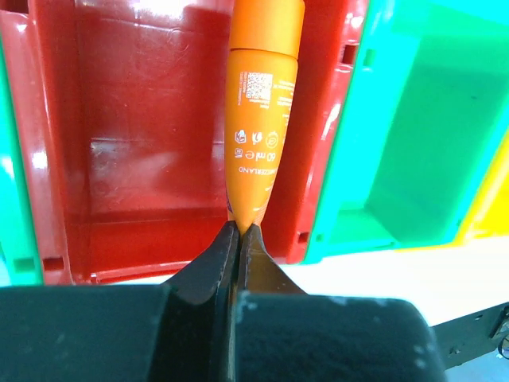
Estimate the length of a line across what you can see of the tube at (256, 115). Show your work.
True size: about 2.6 cm
Edge pixels: (225, 112), (288, 119)
Size in pixels = sqrt((288 - 225)^2 + (119 - 112)^2) = 63 px
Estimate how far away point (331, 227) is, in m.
0.16
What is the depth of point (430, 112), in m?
0.22
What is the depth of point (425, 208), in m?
0.22
